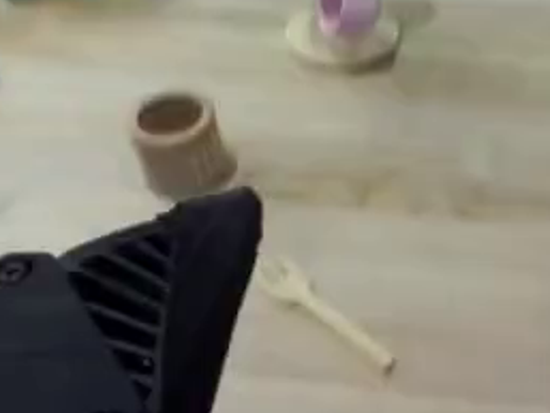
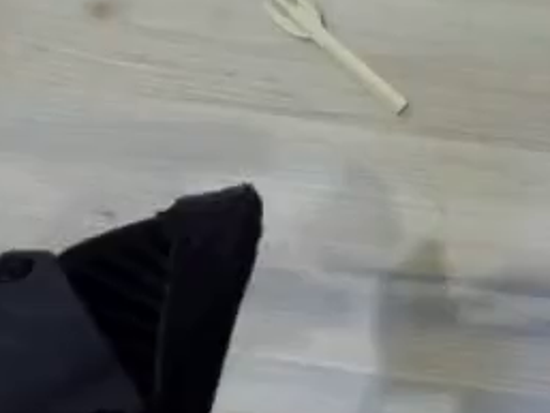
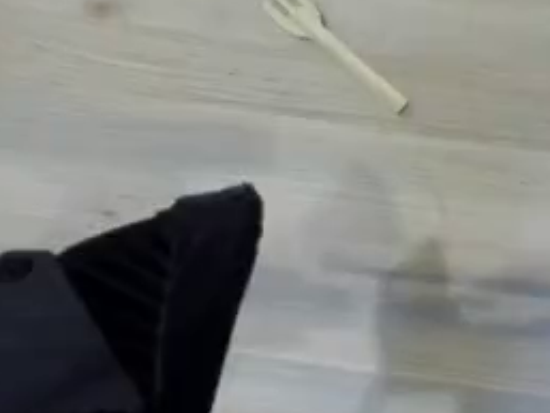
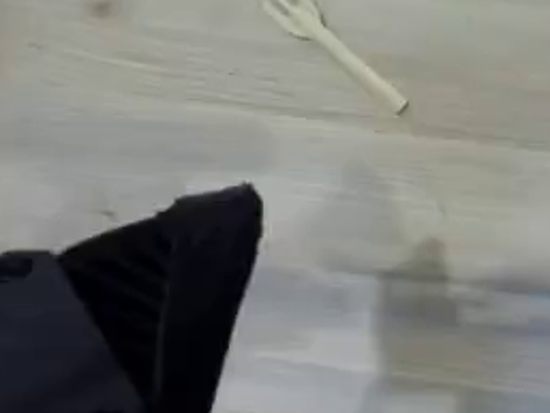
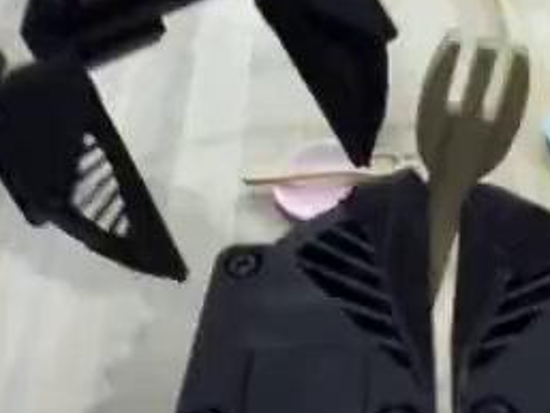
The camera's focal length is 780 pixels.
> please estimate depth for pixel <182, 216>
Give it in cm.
~55.1 centimeters
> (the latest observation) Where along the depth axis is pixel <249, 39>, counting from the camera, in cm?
~69.3 centimeters
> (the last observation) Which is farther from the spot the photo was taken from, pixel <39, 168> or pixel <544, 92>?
pixel <544, 92>
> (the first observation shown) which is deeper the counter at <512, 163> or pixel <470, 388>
the counter at <512, 163>
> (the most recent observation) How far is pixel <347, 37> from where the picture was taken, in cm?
~36.5 centimeters
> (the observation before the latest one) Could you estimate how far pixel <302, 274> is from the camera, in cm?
~48.4 centimeters
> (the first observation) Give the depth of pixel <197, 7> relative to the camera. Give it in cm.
~74.8 centimeters
